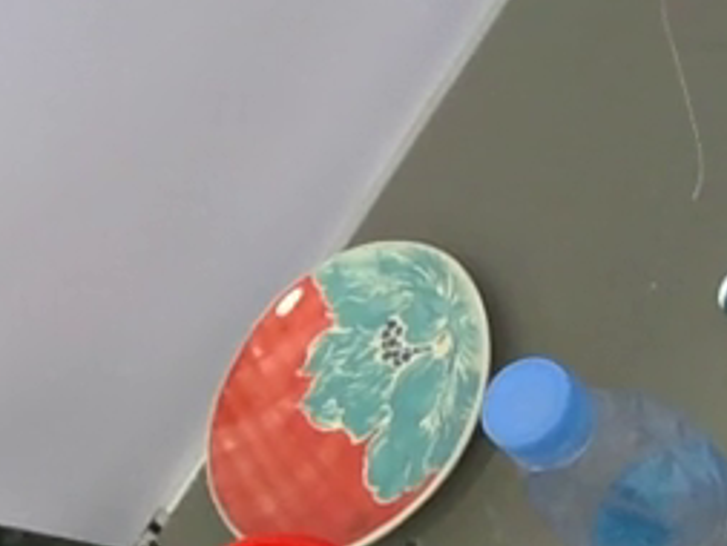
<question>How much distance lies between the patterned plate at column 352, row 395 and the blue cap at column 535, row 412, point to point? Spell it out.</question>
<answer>thirty-six centimetres</answer>
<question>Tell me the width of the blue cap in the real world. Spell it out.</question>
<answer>four centimetres</answer>
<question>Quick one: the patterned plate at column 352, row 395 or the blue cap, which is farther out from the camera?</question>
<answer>the patterned plate</answer>
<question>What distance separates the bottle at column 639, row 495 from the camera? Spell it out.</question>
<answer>thirty-eight centimetres</answer>
